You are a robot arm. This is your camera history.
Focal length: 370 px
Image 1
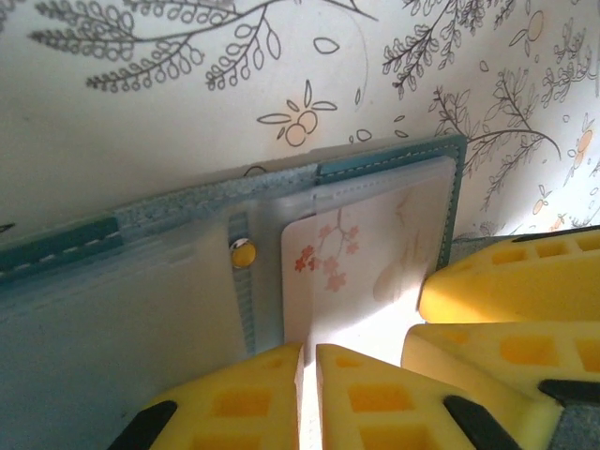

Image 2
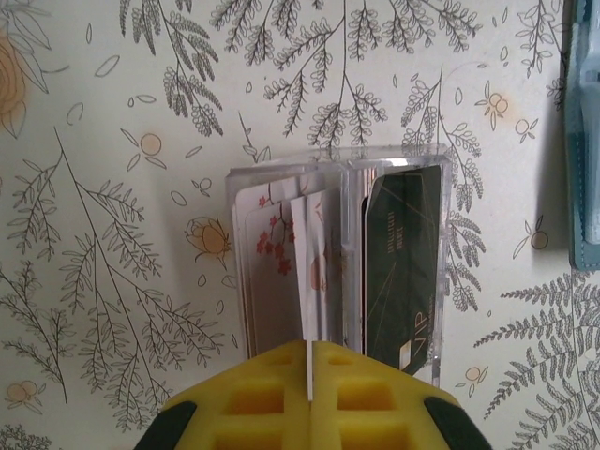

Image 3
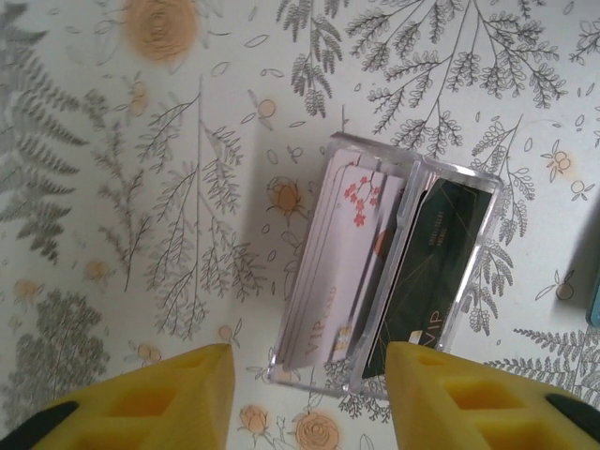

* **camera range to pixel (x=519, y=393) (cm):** 6
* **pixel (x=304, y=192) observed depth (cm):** 20
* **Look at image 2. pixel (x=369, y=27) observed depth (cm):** 15
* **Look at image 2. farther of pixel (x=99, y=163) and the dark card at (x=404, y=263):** pixel (x=99, y=163)
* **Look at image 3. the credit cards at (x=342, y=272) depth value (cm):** 15
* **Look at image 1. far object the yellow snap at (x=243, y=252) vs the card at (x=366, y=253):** card
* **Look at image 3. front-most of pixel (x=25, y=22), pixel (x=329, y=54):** pixel (x=329, y=54)
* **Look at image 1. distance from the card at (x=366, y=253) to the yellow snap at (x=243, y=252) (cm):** 4
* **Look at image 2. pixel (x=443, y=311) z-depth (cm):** 17
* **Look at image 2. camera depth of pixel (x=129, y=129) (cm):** 16
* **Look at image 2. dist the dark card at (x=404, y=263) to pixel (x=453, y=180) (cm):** 5
